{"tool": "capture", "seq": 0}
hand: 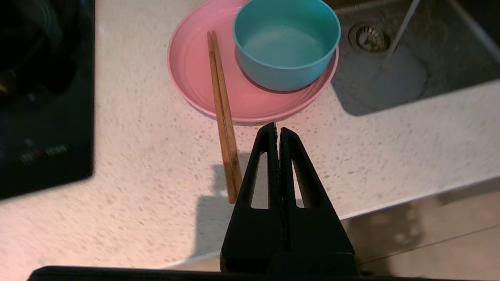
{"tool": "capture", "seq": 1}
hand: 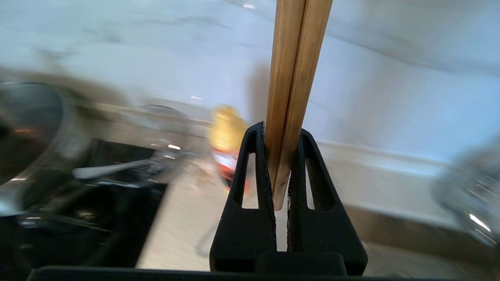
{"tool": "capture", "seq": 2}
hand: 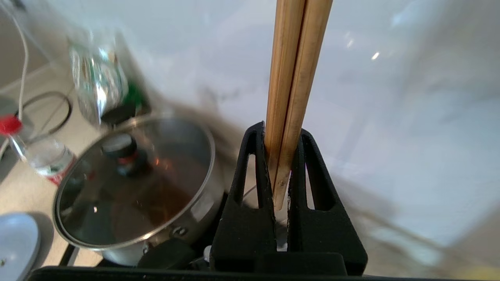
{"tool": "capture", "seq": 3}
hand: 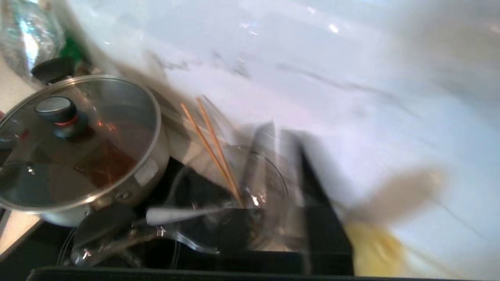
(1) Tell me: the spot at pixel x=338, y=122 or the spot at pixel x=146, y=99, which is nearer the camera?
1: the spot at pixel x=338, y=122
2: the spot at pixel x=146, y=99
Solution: 1
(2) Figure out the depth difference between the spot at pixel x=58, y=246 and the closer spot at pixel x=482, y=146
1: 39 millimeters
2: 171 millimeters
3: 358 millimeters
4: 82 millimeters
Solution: 2
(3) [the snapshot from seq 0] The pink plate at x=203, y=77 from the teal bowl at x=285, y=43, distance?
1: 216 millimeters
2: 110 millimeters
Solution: 2
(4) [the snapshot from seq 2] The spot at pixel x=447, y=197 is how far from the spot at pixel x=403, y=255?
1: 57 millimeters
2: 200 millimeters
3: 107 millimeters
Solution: 3
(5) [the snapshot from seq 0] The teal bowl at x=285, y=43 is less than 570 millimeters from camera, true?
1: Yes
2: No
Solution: 1
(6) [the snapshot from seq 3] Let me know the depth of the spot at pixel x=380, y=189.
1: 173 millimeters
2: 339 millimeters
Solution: 2
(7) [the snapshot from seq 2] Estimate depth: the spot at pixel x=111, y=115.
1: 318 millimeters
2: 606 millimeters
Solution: 2
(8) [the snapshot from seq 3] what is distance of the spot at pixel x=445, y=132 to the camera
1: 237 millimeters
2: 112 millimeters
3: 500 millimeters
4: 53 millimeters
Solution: 1
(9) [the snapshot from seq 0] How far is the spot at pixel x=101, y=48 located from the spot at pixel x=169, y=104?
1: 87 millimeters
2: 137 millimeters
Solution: 2
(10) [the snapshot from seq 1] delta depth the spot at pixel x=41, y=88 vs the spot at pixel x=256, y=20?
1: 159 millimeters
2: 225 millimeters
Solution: 1
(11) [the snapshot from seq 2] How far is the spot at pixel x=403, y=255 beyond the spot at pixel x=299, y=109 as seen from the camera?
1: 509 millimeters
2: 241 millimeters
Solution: 2
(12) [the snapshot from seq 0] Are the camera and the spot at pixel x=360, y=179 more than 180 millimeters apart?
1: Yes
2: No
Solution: 1
